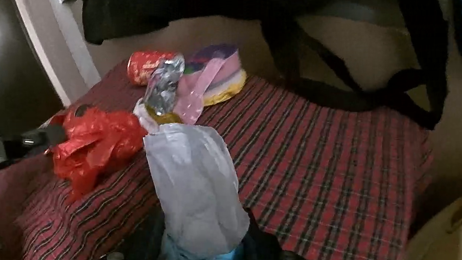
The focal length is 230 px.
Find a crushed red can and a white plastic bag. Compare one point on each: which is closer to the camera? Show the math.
Crushed red can: at (142, 63), depth ≈ 35.4 cm
White plastic bag: at (192, 170), depth ≈ 10.0 cm
Compare the depths: 10.0 < 35.4
Answer: white plastic bag
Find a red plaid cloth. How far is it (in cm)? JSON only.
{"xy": [332, 182], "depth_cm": 16.0}
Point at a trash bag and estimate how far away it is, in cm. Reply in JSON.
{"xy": [101, 143], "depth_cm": 20.9}
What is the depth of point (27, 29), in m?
1.353
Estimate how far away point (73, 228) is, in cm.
19.1
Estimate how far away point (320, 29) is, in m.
0.209
